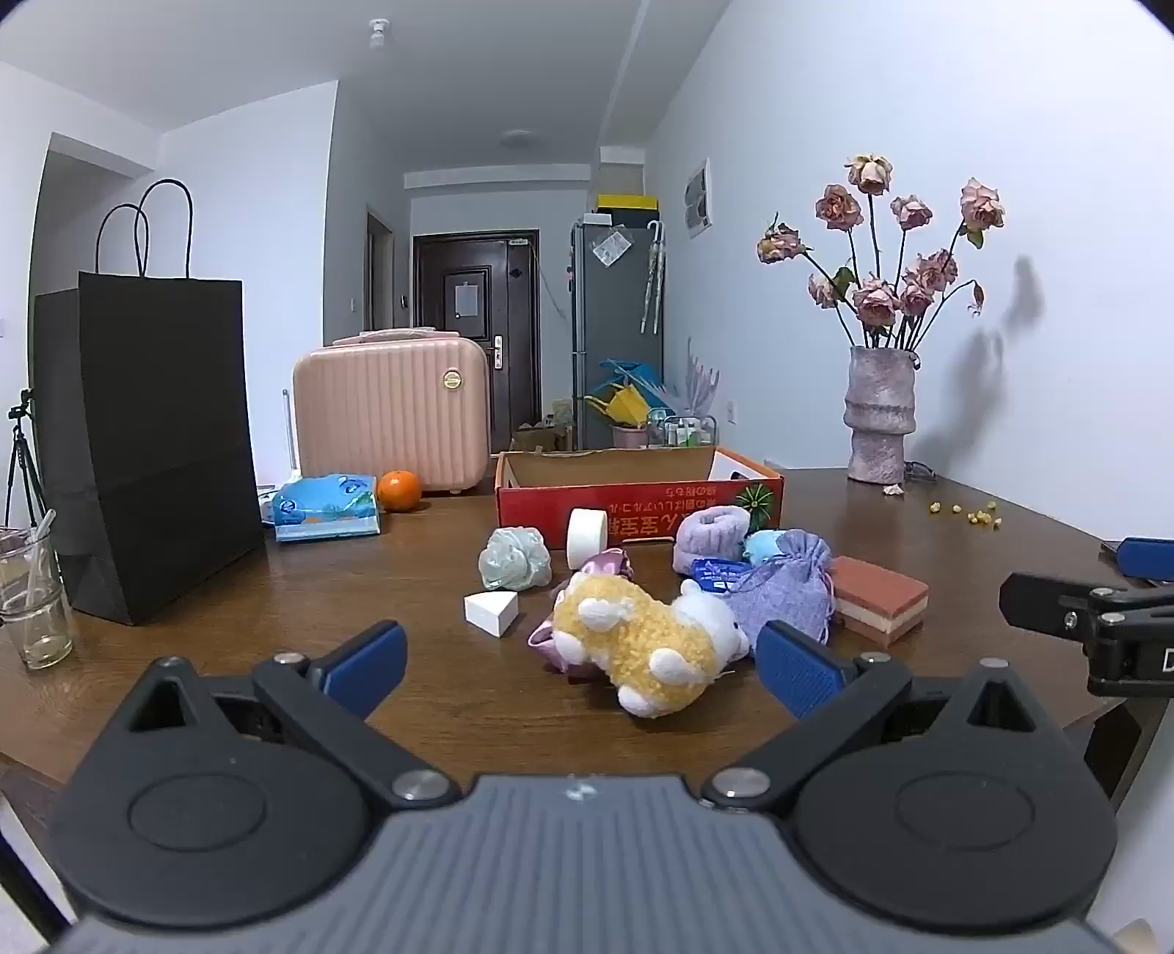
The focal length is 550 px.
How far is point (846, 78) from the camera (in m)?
1.007
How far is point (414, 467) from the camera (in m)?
0.791
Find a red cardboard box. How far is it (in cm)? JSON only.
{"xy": [650, 488], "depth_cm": 57.8}
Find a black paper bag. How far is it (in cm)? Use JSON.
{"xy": [140, 412], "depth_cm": 38.3}
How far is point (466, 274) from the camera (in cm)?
469.4
